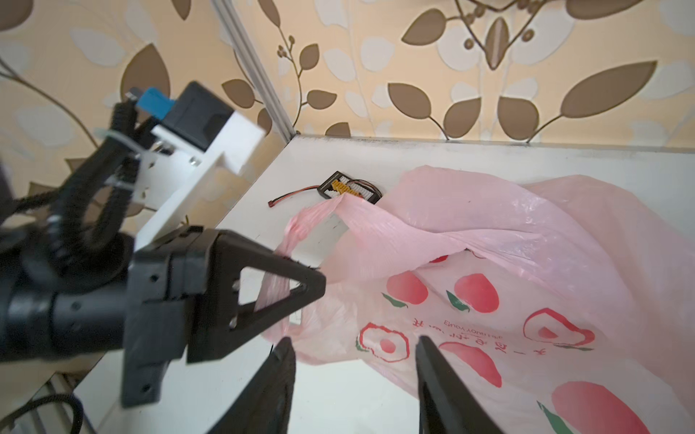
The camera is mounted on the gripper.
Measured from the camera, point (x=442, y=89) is 516 millimetres away.
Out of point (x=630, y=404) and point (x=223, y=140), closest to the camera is point (x=223, y=140).
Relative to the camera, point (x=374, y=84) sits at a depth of 575 millimetres.
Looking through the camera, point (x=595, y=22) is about 354 millimetres away.
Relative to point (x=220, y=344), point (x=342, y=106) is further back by 519 millimetres.
